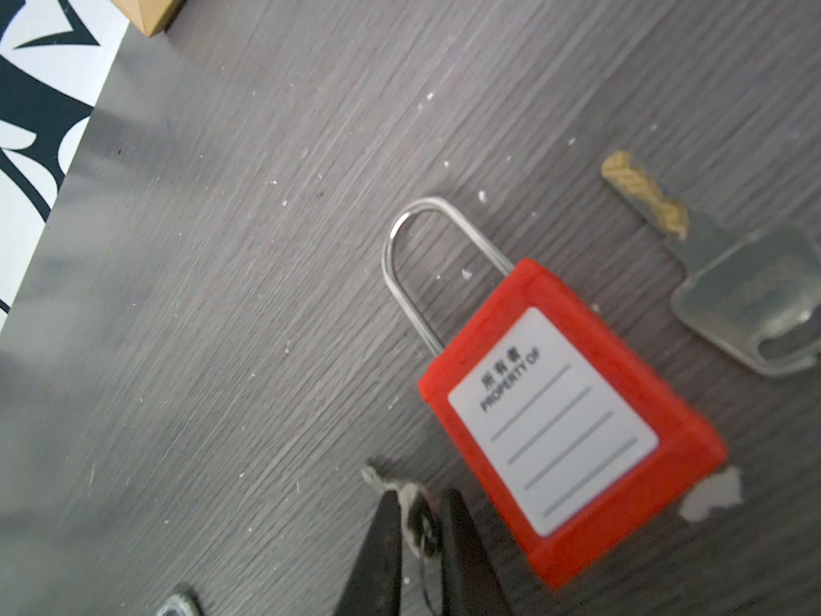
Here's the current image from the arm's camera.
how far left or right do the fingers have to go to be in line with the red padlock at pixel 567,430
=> 3 cm right
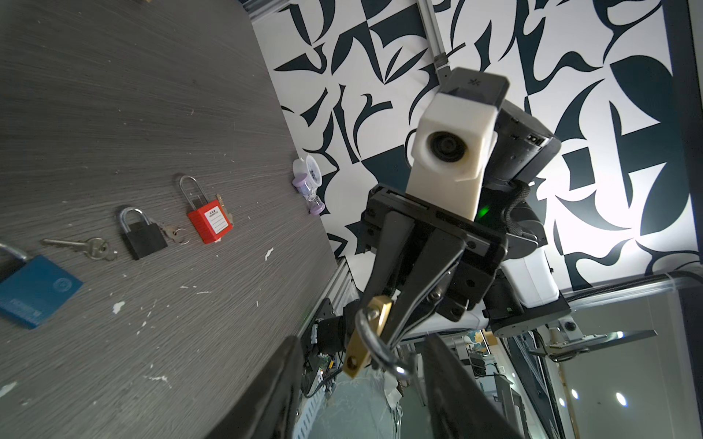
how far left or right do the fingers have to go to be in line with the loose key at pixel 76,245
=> 24 cm left
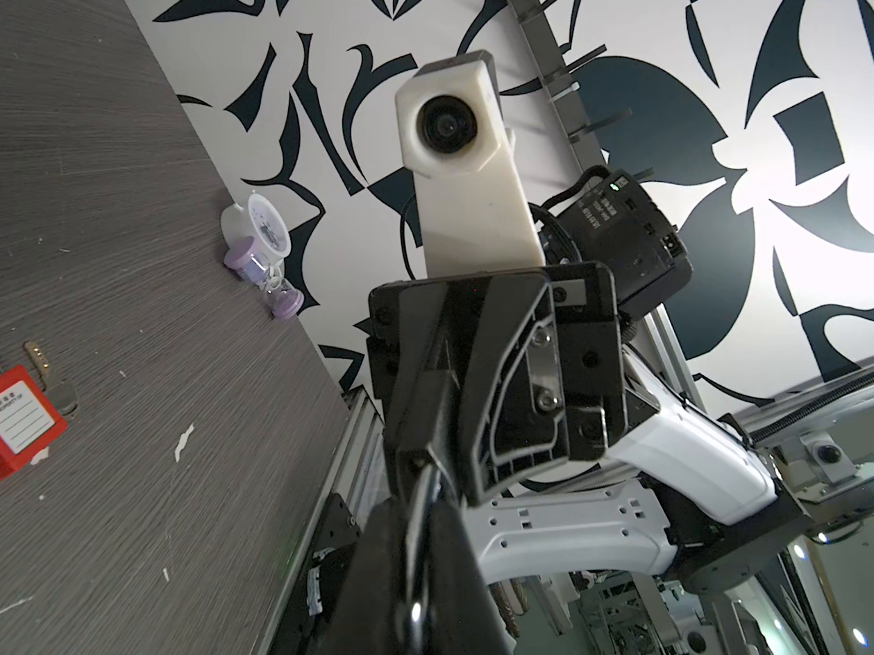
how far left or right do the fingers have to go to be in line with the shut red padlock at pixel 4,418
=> 22 cm left
